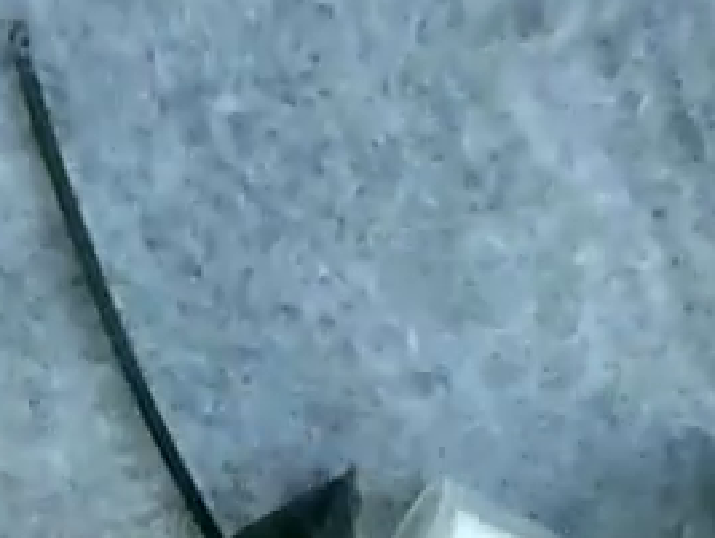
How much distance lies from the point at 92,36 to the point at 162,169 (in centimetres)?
1.3

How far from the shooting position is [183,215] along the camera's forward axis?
0.116 meters

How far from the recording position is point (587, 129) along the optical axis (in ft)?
0.375

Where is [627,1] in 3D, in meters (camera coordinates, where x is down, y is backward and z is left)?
(-0.024, -0.111, -0.025)

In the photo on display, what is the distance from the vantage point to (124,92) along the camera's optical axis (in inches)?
4.48

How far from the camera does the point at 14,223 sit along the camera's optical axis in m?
0.117

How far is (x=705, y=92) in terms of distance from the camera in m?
0.113

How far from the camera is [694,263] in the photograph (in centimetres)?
11.7

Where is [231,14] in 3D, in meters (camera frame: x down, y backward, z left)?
(-0.023, -0.112, 0.011)

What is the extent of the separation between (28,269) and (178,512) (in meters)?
0.029

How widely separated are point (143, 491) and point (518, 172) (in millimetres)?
50

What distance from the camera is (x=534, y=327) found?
0.119 metres

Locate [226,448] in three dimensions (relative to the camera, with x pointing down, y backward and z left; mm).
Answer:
(18, -122, 13)

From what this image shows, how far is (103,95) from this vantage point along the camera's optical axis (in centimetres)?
11.4

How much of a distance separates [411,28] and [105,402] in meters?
0.047

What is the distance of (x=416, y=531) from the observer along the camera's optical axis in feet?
0.394
